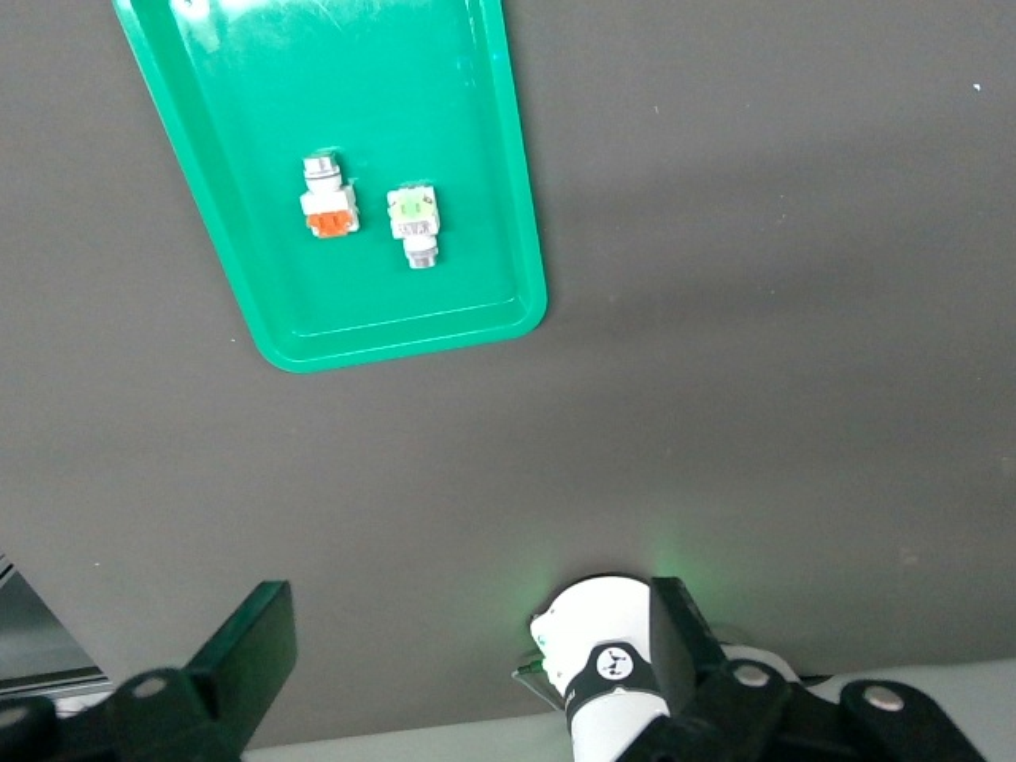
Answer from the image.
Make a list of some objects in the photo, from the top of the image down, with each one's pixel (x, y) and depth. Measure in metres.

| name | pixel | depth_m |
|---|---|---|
| green plastic tray | [404, 91] | 0.479 |
| small white connector | [329, 208] | 0.496 |
| small white connector | [415, 216] | 0.498 |

